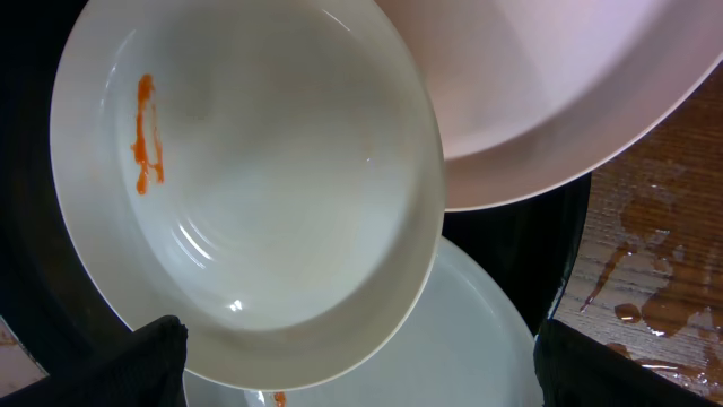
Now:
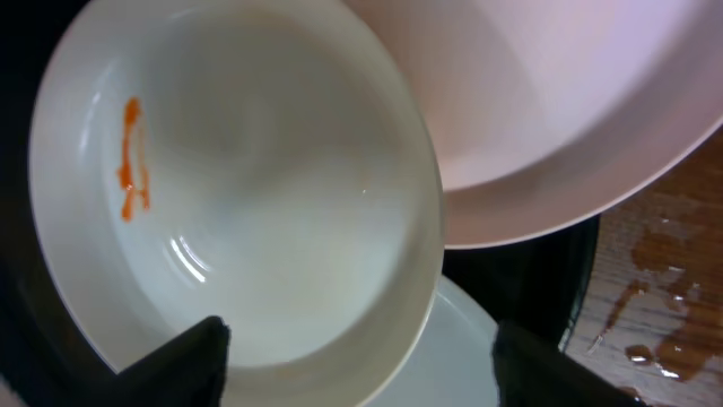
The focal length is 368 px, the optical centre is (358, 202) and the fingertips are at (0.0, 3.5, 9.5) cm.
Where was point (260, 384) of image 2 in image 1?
[267, 346]
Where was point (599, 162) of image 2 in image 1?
[591, 125]
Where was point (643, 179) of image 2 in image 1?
[634, 135]
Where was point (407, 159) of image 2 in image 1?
[411, 126]
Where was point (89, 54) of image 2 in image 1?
[104, 32]
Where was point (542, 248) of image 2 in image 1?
[539, 212]
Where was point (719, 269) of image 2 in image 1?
[701, 230]
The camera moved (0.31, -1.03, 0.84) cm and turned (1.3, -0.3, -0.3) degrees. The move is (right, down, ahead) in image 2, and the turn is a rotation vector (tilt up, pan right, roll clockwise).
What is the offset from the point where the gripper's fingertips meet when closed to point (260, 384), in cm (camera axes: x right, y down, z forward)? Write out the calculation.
Match in image 1: (267, 346)
Lens distortion: small
Corrected for the turn = (267, 346) rotated by (-1.3, 0.3, 0.3) degrees = (267, 355)
Shift in y = 355 - 384 = -29 px
Pixels from centre = 355 - 202 = 153 px
Depth = (focal length · move down - pixels from centre · move ahead) / shift = (368 · (-1.03) - 153 · 0.84) / (-29) = (-379.04 - 128.52) / (-29) = -507.56 / (-29) = 17.5 cm
Right of the camera ≈ -4.7 cm
Down from the camera ≈ 8.8 cm
Offset = (right, down, depth) - fingertips = (-4.7, 8.8, 17.5) - (0.0, 3.5, 9.5) = (-4.7, 5.3, 8.0) cm
Between the fingers? no
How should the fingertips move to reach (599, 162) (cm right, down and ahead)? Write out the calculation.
Match in image 1: (591, 125)
Lens distortion: small
Corrected for the turn = (591, 125) rotated by (-1.3, 0.3, 0.3) degrees = (593, 135)
Shift in y = 135 - 162 = -27 px
Pixels from centre = 135 - 202 = -67 px
Depth = (focal length · move down - pixels from centre · move ahead) / shift = (368 · (-1.03) - (-67) · 0.84) / (-27) = (-379.04 - (-56.28)) / (-27) = -322.76 / (-27) = 12.0 cm
Right of the camera = (x - centre x) · depth / focal length = (599 - 358) · 12.0 / 368 = 7.9 cm
Down from the camera = (y - centre y) · depth / focal length = (162 - 202) · 12.0 / 368 = -1.3 cm
Offset = (right, down, depth) - fingertips = (7.9, -1.3, 12.0) - (0.0, 3.5, 9.5) = (7.9, -4.8, 2.5) cm
Between the fingers? no
